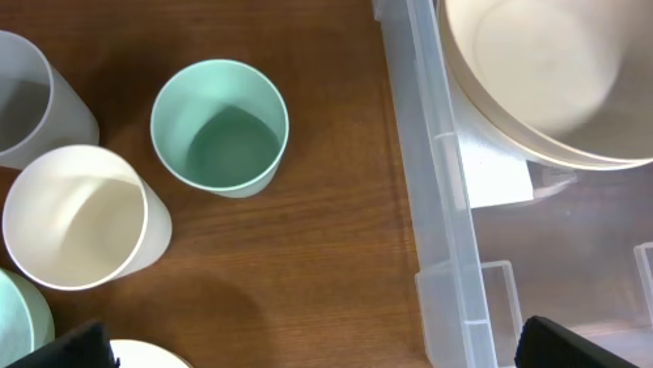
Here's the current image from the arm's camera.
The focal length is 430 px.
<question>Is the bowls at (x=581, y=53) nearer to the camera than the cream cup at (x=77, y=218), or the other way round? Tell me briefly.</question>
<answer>The cream cup is closer to the camera.</answer>
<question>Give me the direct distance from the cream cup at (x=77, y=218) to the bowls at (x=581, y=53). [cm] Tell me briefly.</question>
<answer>approx 39.8 cm</answer>
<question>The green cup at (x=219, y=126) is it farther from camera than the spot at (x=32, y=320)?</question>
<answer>yes</answer>
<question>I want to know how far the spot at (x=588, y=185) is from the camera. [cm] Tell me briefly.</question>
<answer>Estimated at 33.2 cm.</answer>
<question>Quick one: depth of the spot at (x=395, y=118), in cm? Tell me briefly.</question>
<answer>33.5 cm from the camera.</answer>
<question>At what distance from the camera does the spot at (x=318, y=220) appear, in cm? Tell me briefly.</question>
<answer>31.5 cm or so.</answer>
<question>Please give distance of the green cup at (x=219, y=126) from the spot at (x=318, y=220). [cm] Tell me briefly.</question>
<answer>The distance is about 10.1 cm.</answer>
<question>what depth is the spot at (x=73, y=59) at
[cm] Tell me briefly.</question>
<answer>Close to 33.1 cm.</answer>
